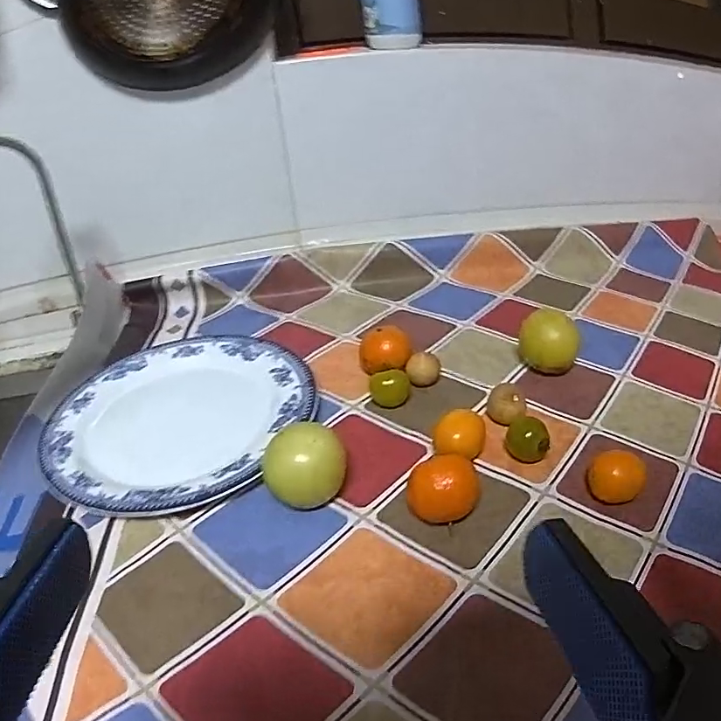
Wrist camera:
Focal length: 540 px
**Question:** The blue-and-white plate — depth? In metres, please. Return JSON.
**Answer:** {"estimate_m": 0.400}

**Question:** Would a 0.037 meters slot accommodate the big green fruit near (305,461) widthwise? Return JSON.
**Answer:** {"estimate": false}

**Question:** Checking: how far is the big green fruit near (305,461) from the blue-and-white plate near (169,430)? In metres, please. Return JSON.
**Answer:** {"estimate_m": 0.146}

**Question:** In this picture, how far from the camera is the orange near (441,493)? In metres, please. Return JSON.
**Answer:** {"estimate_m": 0.276}

